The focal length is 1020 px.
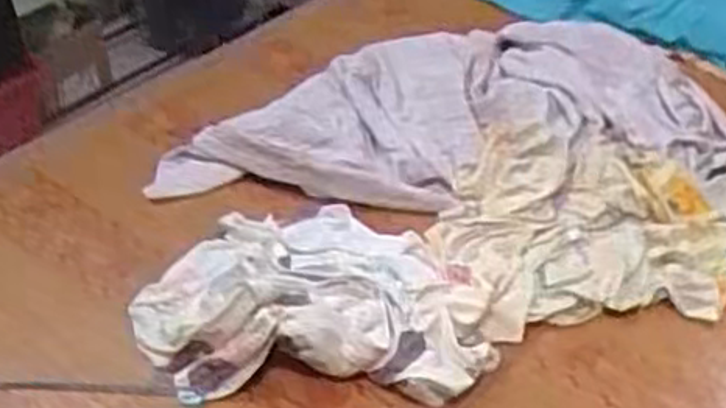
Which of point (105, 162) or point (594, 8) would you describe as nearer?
point (105, 162)

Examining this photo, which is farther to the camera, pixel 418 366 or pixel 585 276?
pixel 585 276

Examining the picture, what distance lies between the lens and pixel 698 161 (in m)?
1.603

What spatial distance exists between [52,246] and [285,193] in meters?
0.342

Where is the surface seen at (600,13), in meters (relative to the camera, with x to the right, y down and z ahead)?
(0.461, -0.370, 1.979)

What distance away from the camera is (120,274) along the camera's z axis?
141.5cm

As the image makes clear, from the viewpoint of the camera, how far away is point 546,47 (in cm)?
162.3

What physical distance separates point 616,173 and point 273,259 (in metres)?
0.535

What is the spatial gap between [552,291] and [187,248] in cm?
50.9

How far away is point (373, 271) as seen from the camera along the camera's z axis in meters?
1.391

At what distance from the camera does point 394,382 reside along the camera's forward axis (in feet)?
4.108

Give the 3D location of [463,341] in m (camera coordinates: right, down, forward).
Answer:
(0.128, 0.176, 1.302)

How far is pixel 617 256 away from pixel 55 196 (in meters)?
0.819

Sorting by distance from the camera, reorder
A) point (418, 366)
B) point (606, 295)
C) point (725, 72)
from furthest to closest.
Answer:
1. point (725, 72)
2. point (606, 295)
3. point (418, 366)

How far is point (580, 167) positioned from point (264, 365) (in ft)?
1.912

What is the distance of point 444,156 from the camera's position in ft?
5.106

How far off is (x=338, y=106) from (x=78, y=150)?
409 mm

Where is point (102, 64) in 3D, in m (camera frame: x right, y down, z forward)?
(-0.593, -0.317, 2.329)

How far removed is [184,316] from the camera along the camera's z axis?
4.248 ft

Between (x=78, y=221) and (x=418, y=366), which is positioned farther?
(x=78, y=221)

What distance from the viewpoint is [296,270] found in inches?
54.71

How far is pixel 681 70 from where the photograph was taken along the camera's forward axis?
5.858 ft

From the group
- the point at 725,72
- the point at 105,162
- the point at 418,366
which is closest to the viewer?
the point at 418,366
